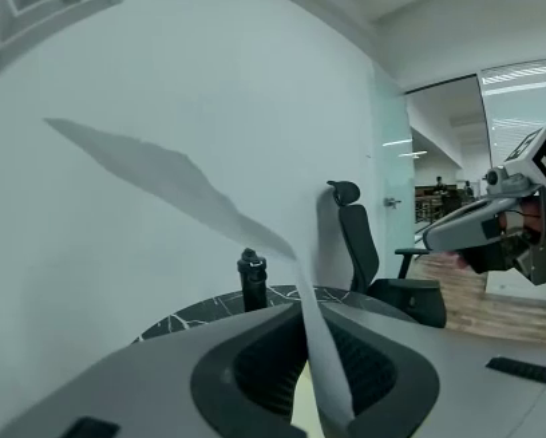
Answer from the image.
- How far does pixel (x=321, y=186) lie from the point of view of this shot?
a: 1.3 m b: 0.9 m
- a
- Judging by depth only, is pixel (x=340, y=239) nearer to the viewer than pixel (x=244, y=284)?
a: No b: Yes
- a
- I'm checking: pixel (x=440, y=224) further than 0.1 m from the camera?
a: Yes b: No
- a
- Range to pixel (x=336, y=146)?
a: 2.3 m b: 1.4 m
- b
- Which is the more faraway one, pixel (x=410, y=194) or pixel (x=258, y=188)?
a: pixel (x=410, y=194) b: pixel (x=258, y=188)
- a
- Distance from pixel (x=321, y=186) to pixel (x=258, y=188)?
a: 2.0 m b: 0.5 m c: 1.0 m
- b
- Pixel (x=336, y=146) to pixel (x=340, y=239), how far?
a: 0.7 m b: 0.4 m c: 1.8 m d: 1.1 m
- a
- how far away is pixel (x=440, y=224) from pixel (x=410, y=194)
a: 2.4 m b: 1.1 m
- a
